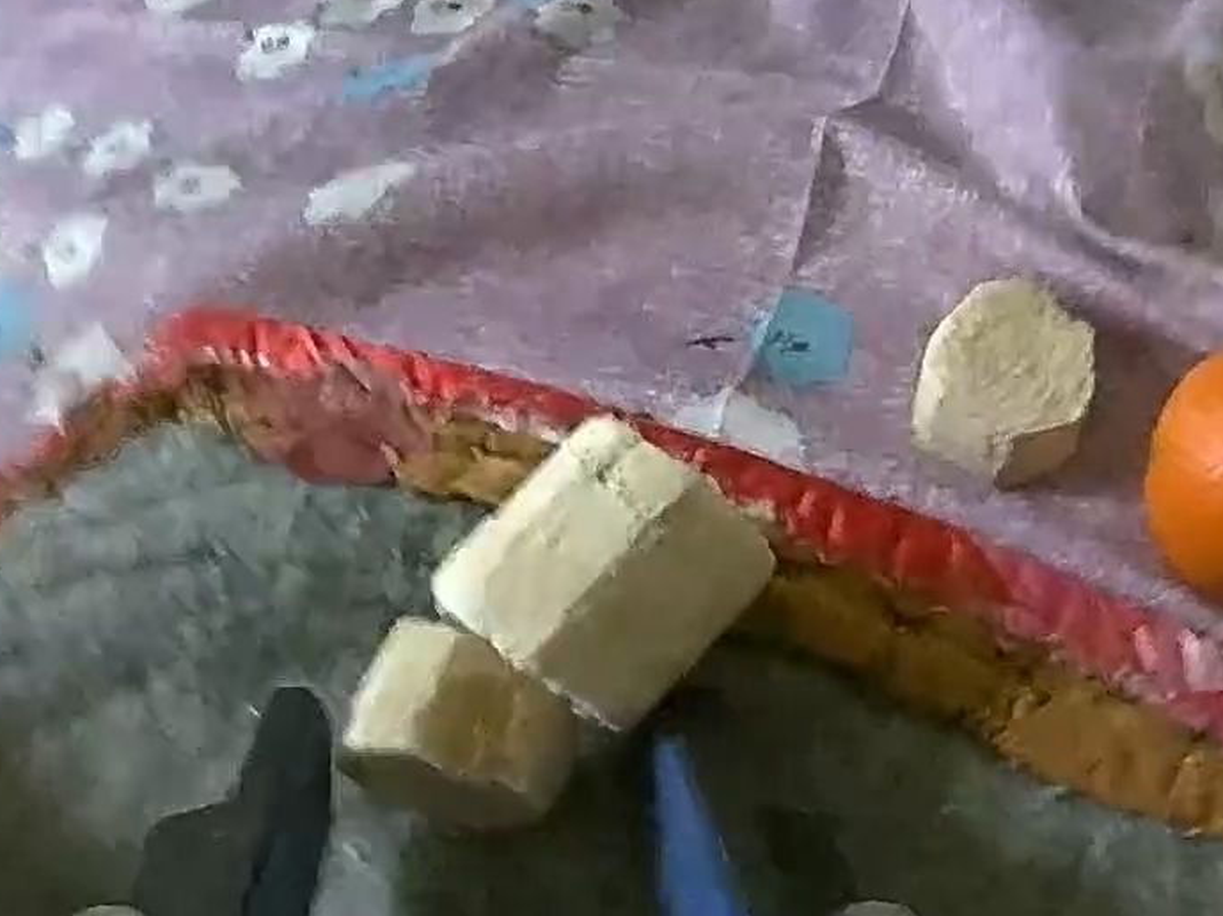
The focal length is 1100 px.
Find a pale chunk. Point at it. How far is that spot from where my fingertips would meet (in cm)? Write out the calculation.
Where the fingertips would meet: pixel (477, 749), depth ≈ 12.9 cm
Pale chunk: pixel (464, 750), depth ≈ 10.7 cm
Ahead = object depth − fingertip depth = 10.7 − 12.9 = -2.2 cm
Right of the fingertips ≈ -0.1 cm
Down from the fingertips ≈ -0.6 cm
Total distance = √(ahead² + right² + down²) = √((-2.2)² + (-0.1)² + (-0.6)²) = 2.3 cm
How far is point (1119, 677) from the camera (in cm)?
11.1
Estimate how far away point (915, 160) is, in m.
0.163
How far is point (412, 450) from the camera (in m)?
0.152
